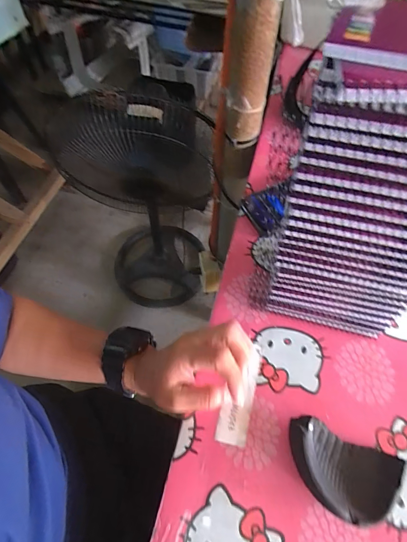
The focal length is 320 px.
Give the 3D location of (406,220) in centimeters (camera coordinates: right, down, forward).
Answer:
(14.9, -3.7, 23.3)

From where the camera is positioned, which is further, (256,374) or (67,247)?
(67,247)

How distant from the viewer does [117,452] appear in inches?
14.20

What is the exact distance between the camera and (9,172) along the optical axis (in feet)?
4.671

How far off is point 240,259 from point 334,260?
0.163 meters

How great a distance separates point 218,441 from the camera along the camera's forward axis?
0.320m

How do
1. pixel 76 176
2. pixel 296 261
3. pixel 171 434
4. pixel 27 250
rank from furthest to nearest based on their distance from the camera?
pixel 27 250 → pixel 76 176 → pixel 171 434 → pixel 296 261

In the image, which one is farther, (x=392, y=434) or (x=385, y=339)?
(x=385, y=339)

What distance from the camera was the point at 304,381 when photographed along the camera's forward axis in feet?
1.142

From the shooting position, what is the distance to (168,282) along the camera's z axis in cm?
135.2

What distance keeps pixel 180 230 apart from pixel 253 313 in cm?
111.3

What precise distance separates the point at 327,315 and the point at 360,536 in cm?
20.0

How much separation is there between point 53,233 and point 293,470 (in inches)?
58.04

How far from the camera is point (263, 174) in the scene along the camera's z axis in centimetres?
50.0

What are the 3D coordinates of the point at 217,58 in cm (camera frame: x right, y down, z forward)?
(7.8, -119.5, 178.2)

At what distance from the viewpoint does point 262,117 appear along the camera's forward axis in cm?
51.7

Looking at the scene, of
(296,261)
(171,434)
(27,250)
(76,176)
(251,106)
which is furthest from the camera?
(27,250)

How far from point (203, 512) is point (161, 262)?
1090 mm

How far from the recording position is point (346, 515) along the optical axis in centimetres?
27.0

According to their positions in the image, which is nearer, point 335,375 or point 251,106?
point 335,375

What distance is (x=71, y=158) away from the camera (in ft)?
2.515

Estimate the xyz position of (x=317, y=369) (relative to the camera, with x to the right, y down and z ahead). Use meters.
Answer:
(0.127, 0.110, 0.355)

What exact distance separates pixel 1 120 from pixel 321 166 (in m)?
1.899
